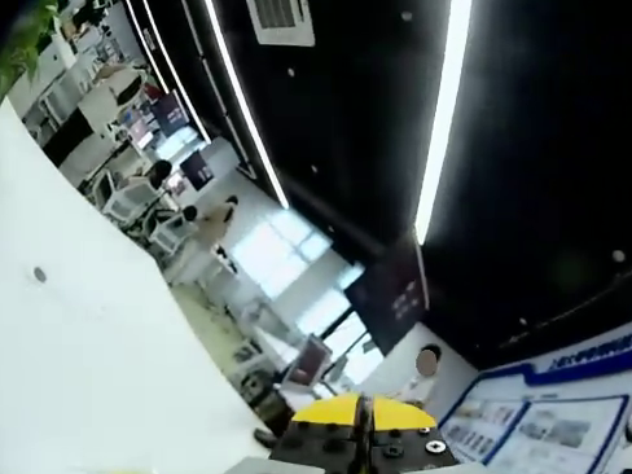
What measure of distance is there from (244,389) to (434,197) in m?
2.370

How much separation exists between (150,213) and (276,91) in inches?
87.55

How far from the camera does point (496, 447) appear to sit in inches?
57.01

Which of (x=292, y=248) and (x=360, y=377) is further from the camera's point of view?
(x=292, y=248)

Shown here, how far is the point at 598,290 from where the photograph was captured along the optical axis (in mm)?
1420

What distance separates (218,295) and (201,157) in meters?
2.325

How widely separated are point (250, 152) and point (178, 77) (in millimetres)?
2862

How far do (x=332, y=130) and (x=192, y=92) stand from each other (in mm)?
4396

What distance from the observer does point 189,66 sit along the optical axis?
4.606 meters

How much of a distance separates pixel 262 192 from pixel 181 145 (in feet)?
7.468

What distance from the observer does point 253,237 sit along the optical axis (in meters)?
5.411

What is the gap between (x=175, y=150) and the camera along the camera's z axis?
5429 millimetres

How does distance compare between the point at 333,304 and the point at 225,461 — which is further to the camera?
the point at 333,304

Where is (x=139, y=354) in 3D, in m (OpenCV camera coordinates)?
(-0.437, 0.253, 0.510)

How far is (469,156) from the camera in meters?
1.975

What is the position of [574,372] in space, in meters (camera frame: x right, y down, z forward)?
(2.052, 1.053, 1.252)

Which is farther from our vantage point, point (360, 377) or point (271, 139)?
point (271, 139)

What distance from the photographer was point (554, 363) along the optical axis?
5.445 ft

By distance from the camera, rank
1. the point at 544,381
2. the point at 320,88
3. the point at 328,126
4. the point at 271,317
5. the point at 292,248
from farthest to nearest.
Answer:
the point at 292,248 → the point at 271,317 → the point at 328,126 → the point at 320,88 → the point at 544,381

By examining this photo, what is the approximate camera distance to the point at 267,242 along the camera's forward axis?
5341 millimetres

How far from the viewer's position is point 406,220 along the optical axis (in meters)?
3.341

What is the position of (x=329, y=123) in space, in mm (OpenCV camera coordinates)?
(118, -1374, 3124)

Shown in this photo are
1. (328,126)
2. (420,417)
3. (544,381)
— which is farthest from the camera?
(328,126)
